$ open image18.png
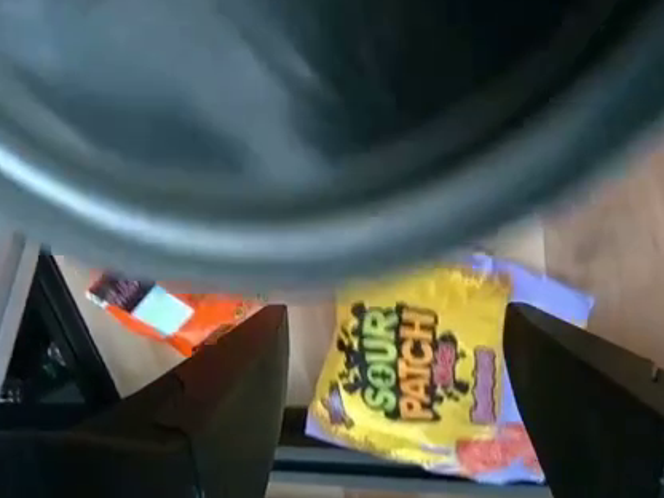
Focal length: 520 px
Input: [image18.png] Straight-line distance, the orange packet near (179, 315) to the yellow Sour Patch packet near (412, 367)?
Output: About 8.1 centimeters
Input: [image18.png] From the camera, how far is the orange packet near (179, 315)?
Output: About 18.0 centimeters
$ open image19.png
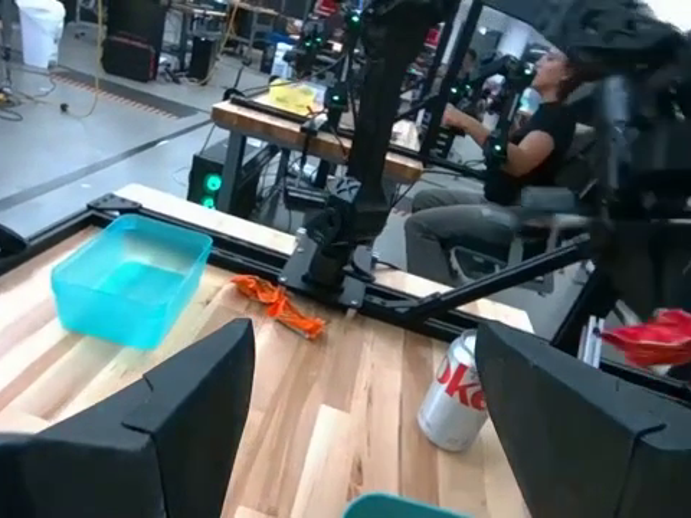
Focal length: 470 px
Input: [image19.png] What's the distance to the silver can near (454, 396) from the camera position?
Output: About 47.3 centimeters
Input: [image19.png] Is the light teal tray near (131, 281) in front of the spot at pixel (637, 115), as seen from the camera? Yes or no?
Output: No
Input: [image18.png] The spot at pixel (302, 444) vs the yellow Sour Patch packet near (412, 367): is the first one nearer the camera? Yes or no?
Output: No
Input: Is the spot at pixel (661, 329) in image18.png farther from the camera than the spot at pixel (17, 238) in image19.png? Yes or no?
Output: No
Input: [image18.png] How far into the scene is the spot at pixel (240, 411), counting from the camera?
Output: About 7.4 centimeters
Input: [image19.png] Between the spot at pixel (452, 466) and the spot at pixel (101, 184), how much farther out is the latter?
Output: About 235.9 centimeters
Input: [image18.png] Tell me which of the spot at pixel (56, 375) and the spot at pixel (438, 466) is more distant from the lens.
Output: The spot at pixel (56, 375)
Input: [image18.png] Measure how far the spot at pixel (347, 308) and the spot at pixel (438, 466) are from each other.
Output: About 5.9 centimeters
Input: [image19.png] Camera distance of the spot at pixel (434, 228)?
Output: About 195.3 centimeters
